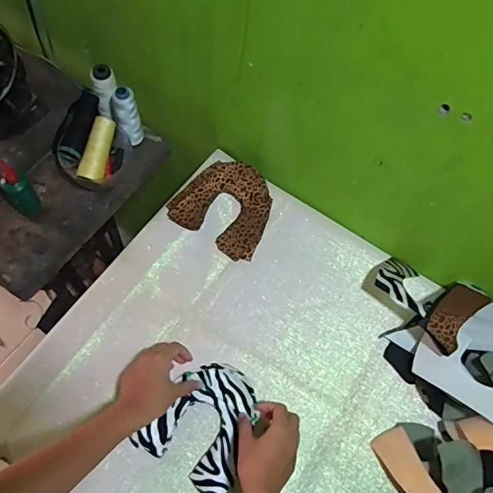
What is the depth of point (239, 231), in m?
0.74
